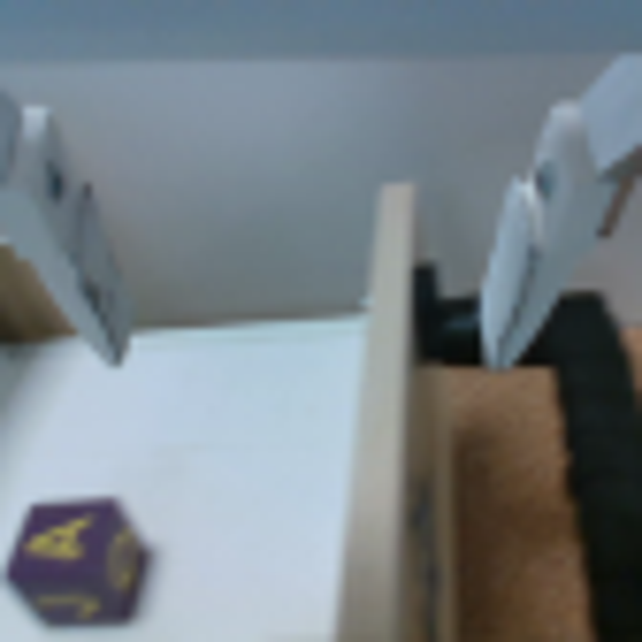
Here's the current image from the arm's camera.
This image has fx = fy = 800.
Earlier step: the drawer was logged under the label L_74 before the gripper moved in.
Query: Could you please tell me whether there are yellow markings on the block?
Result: Yes, there are.
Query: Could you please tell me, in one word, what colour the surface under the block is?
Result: White
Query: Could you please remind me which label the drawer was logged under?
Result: L_74
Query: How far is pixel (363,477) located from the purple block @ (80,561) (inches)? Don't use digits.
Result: Four inches.
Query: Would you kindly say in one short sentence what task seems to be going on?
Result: The robot seems to be reaching into a wooden drawer, perhaps to pick up or place a block.
